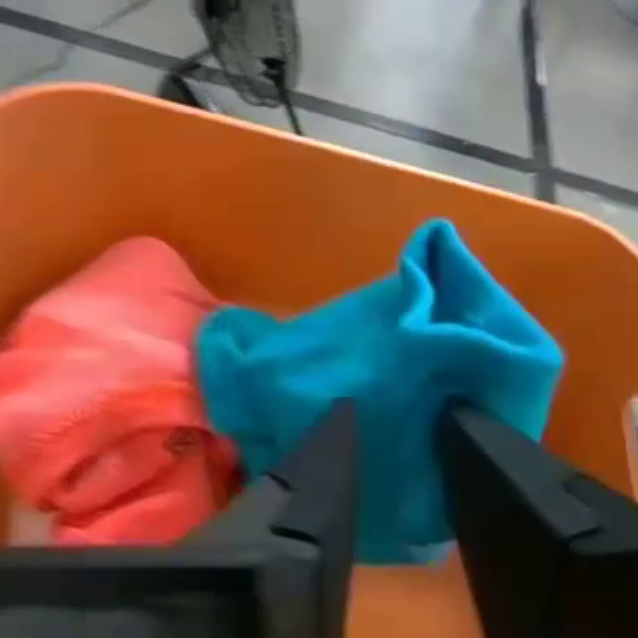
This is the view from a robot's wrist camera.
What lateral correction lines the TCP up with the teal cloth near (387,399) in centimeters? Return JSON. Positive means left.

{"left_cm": 0.4}

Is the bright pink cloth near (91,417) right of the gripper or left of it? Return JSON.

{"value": "left"}

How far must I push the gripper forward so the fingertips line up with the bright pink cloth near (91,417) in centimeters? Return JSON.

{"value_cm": 2.9}

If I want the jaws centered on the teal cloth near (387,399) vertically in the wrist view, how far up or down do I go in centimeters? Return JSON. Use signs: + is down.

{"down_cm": -0.6}

